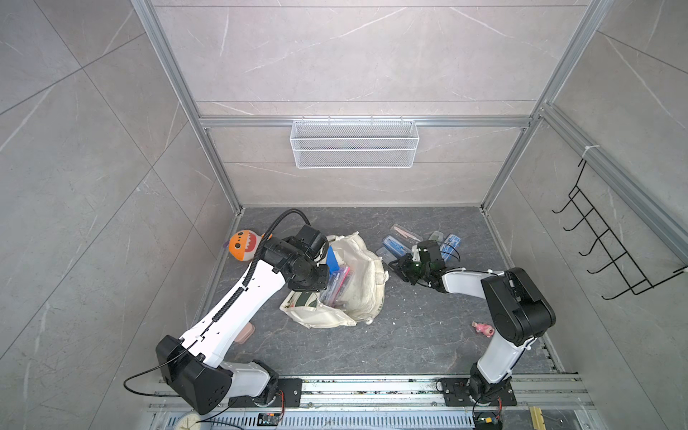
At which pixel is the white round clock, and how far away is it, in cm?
(187, 419), 67.8 cm
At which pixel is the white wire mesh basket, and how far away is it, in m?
(352, 147), 1.024 m
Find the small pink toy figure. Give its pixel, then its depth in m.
(484, 329), 0.842 m
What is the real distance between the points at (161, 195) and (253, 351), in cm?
55.3
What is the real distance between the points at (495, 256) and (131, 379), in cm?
114.5
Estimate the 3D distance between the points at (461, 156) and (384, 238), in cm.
45.9
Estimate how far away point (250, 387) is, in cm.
58.8
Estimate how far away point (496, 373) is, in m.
0.608
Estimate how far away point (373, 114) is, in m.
0.931
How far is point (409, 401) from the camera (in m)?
0.743
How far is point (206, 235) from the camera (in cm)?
100.6
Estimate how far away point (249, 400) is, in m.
0.735
